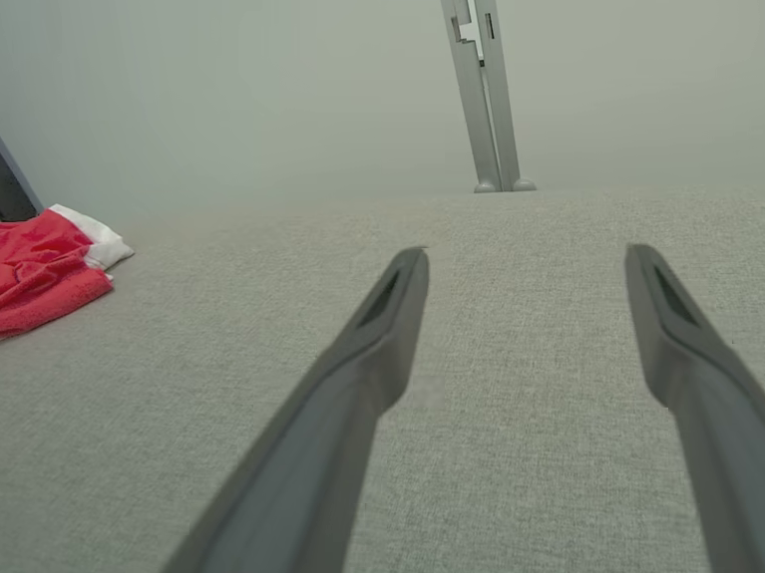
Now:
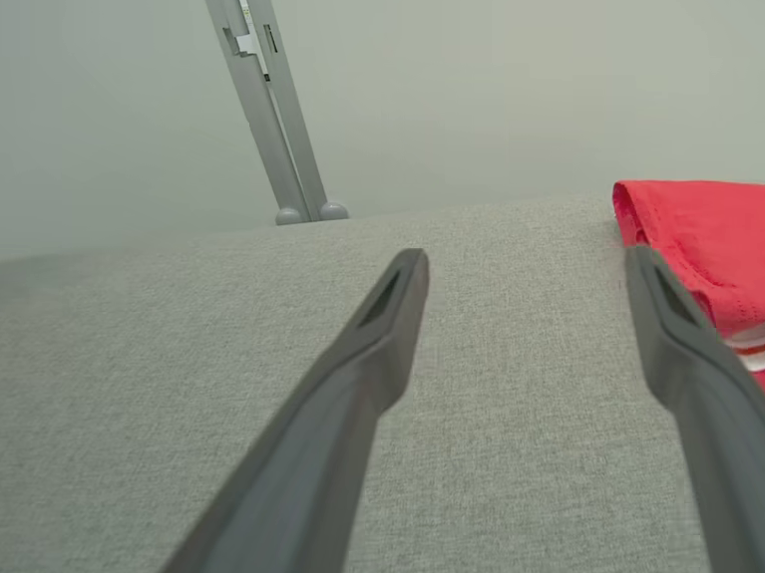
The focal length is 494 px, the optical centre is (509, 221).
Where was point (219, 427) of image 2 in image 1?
[503, 343]
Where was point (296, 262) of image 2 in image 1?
[533, 221]
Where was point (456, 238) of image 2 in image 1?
[681, 212]
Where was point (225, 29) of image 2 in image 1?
[453, 18]
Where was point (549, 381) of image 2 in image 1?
out of view
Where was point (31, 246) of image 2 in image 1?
[281, 199]
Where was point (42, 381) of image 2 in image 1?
[352, 293]
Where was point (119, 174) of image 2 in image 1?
[353, 144]
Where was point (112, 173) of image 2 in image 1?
[348, 143]
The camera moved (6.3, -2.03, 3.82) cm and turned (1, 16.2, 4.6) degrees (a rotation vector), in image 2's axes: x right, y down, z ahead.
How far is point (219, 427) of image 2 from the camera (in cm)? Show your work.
In image 1: (503, 343)
Lens distortion: small
With the camera's turn undone = (503, 343) rotated by (-1, -16.2, -4.6) degrees = (370, 363)
Disparity in x = 370 - 219 = 151 px
Pixels from centre = 370 - 509 = -139 px
Depth = (focal length * move right - pixels from centre * move ahead) / disparity = (494 * 6.3 - (-139) * 3.82) / 151 = (3112.2 - (-530.98)) / 151 = 3643.18 / 151 = 24.1 cm
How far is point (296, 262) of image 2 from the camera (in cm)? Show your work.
In image 1: (533, 221)
Lens distortion: small
With the camera's turn undone = (533, 221) rotated by (-1, -16.2, -4.6) degrees = (392, 234)
Disparity in x = 392 - 296 = 96 px
Pixels from centre = 392 - 509 = -117 px
Depth = (focal length * move right - pixels from centre * move ahead) / disparity = (494 * 6.3 - (-117) * 3.82) / 96 = (3112.2 - (-446.94)) / 96 = 3559.14 / 96 = 37.1 cm
